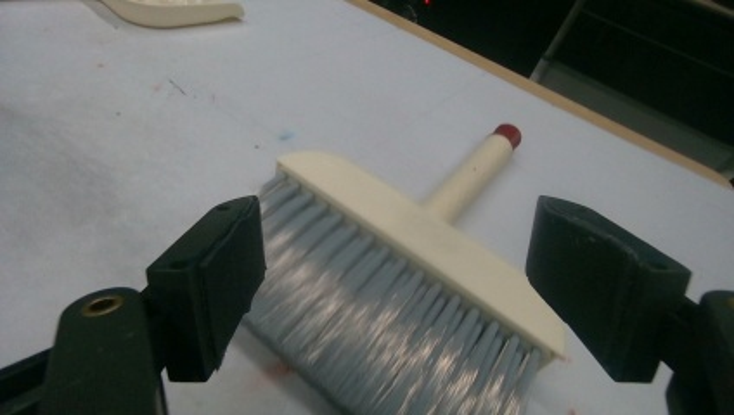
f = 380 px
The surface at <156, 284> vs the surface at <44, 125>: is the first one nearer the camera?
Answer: Yes
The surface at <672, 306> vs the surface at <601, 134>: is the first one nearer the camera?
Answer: Yes
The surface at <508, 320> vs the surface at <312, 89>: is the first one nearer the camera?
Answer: Yes
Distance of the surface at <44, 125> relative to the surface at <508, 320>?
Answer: About 259 mm
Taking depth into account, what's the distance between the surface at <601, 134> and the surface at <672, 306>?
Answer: About 366 mm
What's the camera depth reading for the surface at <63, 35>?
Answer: About 270 mm
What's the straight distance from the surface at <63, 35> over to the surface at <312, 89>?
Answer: About 181 mm
